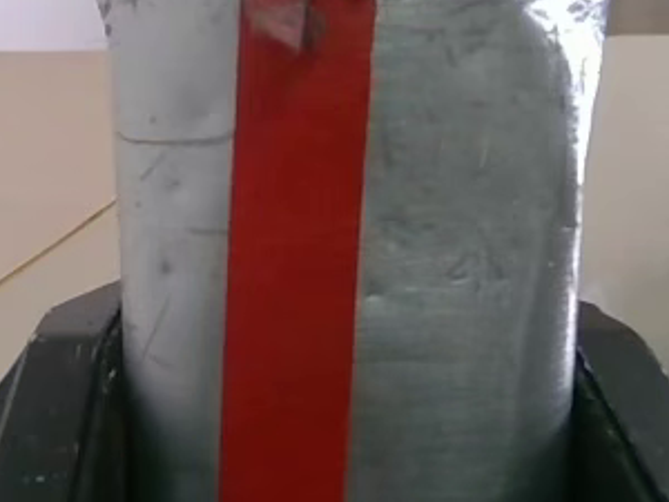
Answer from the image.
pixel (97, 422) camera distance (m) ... 0.065
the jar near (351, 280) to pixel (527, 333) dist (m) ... 0.015
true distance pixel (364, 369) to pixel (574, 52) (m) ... 0.028
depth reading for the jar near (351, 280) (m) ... 0.062
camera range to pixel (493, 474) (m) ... 0.068
